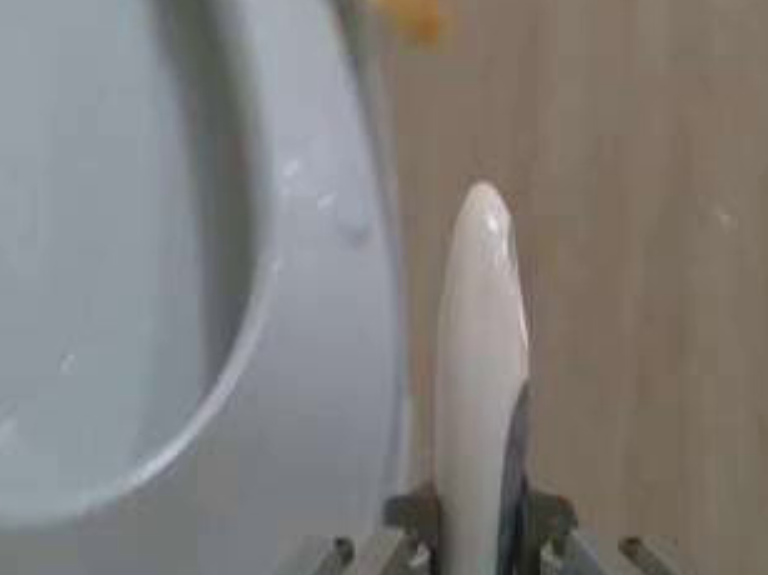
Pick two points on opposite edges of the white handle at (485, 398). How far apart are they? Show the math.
Actual span: about 2.2 cm
Edge pixels: (435, 397), (525, 400)
Apparent span = sqrt((525 - 435)^2 + (400 - 397)^2) = 90 px
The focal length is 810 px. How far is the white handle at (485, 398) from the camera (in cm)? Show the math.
Depth = focal length * actual span / apparent span = 810 * 2.2 / 90 = 19.8 cm
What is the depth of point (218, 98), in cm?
42.5
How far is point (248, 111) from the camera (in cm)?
40.1
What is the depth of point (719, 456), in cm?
63.5
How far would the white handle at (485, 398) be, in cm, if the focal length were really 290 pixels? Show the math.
Depth = focal length * actual span / apparent span = 290 * 2.2 / 90 = 7.1 cm
